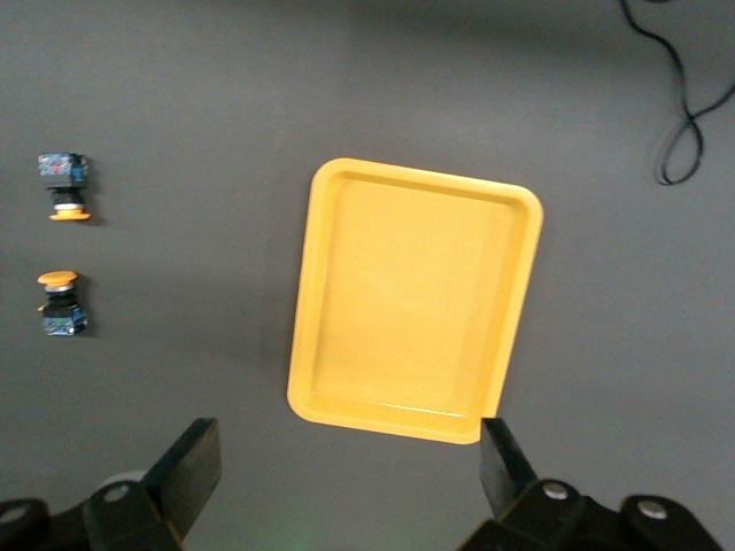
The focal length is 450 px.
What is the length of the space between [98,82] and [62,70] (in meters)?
0.04

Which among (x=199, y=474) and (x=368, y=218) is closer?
(x=199, y=474)

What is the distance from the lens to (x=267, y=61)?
1.655 feet

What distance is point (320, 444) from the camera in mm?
612

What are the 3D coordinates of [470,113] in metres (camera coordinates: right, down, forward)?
(0.114, -0.189, 0.509)

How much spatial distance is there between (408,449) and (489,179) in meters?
0.37

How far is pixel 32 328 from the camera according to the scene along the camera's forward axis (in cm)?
59.0

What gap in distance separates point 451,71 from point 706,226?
1.170ft

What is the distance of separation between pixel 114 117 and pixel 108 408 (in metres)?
0.39

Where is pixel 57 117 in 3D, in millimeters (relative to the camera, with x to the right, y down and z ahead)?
(-375, -191, 528)

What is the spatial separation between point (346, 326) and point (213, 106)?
1.015ft

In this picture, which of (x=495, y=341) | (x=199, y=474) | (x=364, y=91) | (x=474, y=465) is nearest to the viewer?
(x=199, y=474)

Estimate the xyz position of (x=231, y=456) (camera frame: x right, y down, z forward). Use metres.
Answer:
(-0.196, 0.252, 0.621)

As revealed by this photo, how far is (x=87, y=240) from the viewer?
56.0 centimetres

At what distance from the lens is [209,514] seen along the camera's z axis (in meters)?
0.65

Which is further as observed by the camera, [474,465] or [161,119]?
[474,465]

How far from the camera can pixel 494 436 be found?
0.13 m

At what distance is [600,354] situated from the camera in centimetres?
56.9

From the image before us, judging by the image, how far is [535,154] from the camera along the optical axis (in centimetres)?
51.6

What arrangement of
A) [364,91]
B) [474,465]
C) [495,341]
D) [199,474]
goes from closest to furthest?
[199,474], [364,91], [495,341], [474,465]

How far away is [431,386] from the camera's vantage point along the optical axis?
586 mm

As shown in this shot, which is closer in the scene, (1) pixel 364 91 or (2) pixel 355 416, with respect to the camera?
(1) pixel 364 91

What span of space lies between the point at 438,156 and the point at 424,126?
0.123ft
